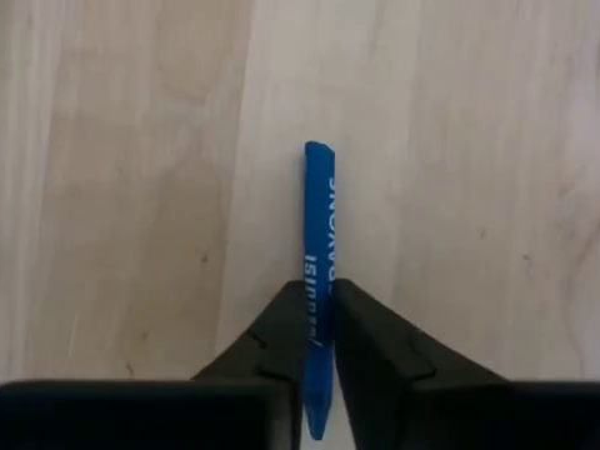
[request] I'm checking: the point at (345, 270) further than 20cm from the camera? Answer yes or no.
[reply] no
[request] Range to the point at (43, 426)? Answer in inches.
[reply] 1.4in or so.
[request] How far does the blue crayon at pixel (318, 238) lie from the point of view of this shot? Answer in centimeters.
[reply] It's roughly 10.0cm from the lens.
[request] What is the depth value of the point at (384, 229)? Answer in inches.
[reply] Approximately 4.2in.
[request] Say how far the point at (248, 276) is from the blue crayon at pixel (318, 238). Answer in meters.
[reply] My estimate is 0.020m.
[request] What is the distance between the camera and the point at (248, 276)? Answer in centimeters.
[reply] Depth: 10.2cm.
